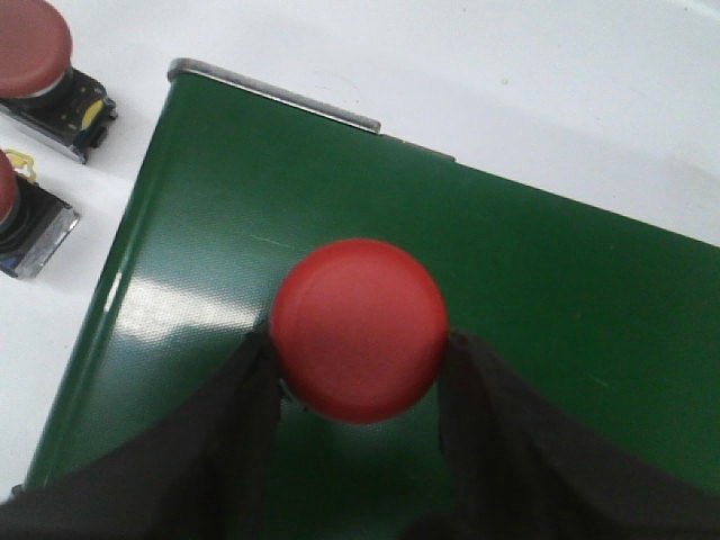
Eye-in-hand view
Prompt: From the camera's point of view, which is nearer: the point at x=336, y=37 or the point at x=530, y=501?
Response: the point at x=530, y=501

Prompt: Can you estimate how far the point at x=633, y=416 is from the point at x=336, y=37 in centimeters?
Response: about 22.6 centimetres

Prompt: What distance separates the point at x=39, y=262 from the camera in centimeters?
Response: about 23.7 centimetres

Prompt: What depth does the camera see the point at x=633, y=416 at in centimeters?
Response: about 21.4 centimetres

